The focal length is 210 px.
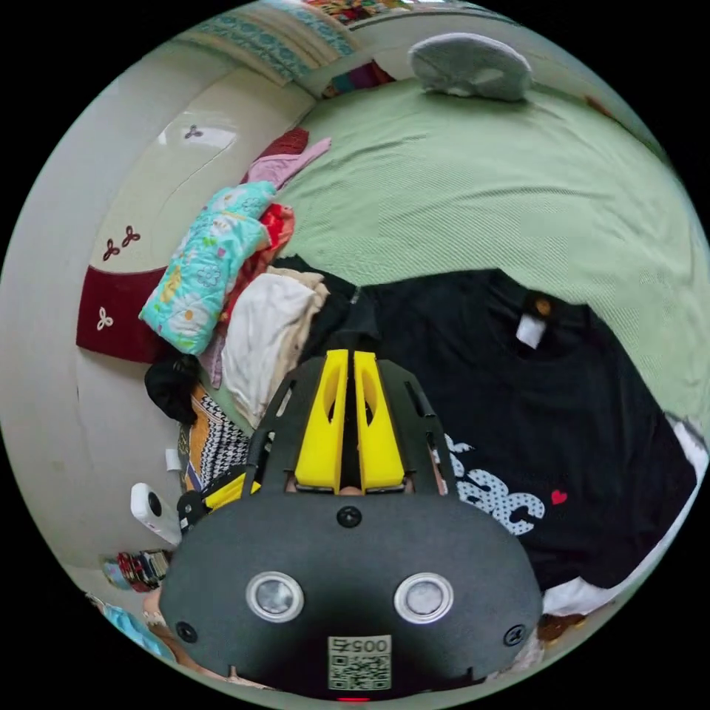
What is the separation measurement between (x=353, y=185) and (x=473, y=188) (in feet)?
1.061

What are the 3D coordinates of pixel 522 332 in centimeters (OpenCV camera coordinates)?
(22.9, -3.6, 22.7)

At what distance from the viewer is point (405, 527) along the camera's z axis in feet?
0.140

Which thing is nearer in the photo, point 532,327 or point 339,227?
point 532,327

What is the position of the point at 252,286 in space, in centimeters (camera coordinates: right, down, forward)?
(-28.6, -19.9, 50.7)

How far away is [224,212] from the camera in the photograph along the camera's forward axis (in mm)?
479

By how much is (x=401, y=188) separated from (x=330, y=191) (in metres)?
0.252

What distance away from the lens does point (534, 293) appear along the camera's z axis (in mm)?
201

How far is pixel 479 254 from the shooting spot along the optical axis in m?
0.281

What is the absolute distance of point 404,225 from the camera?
0.357 metres

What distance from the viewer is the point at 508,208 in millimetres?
253

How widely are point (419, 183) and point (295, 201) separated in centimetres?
45.9

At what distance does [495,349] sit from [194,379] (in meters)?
1.006

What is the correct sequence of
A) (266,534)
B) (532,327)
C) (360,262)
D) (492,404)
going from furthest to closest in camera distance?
(360,262) → (492,404) → (532,327) → (266,534)

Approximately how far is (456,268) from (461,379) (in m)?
0.180

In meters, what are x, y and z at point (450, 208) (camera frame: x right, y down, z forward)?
(0.182, -0.290, 0.311)

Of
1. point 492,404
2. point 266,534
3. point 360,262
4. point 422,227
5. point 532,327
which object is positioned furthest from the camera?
point 360,262

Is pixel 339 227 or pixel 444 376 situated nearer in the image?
pixel 444 376

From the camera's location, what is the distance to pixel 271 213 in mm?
601

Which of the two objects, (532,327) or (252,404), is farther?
(252,404)

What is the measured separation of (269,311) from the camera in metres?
0.399

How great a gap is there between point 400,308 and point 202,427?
0.944m

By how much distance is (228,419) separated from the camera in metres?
0.702
